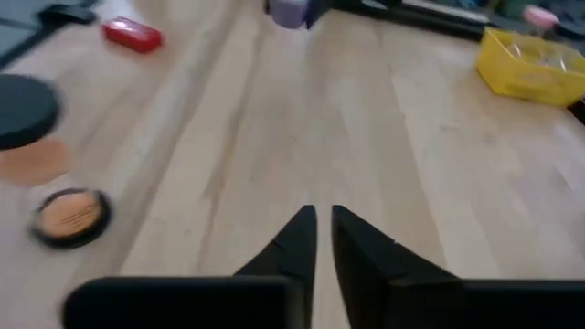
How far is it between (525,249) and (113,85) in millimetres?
422

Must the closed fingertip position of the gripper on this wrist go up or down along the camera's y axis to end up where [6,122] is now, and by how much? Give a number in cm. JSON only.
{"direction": "up", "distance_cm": 3.7}

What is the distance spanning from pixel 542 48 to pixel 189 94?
0.535 m

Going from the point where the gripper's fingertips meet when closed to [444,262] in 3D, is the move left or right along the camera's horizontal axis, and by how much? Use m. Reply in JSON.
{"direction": "right", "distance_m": 0.110}

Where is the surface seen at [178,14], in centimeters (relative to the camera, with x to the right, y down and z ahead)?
(-16.9, -22.2, 43.0)

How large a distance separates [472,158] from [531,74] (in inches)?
8.25

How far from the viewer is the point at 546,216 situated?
0.293m

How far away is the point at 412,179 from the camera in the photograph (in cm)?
29.2

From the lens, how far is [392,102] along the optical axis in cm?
38.0

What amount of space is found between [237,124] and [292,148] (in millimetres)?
61

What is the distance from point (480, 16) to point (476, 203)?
0.560 metres

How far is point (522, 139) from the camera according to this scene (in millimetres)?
381

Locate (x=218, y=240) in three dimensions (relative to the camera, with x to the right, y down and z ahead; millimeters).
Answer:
(-54, 53, 211)

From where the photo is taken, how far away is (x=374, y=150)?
0.310m

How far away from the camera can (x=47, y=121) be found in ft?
0.433

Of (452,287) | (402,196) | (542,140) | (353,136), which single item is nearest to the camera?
(452,287)

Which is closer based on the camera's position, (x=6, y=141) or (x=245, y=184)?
(x=6, y=141)

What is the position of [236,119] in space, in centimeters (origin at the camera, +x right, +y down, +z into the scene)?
(-5.9, -4.8, 30.2)

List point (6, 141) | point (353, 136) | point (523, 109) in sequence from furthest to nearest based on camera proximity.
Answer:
point (523, 109), point (353, 136), point (6, 141)

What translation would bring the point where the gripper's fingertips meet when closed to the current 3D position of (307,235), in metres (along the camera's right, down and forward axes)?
(-0.007, 0.000, -0.031)

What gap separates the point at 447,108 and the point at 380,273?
1.311 ft

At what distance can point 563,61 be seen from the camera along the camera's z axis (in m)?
0.464

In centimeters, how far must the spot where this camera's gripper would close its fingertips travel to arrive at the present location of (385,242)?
3.7

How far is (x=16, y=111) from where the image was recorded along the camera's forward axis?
12.9 cm

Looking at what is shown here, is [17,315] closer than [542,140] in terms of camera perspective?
Yes

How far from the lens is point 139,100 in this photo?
0.294 m
